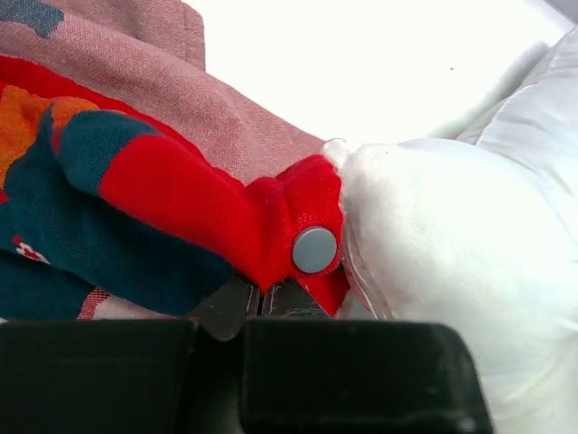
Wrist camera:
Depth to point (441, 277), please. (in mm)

That's 217 mm.

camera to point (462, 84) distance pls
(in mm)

I'd say 521 mm.

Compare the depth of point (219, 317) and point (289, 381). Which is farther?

Point (219, 317) is the more distant one.

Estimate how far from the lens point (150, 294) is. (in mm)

Point (150, 294) sits about 210 mm away.

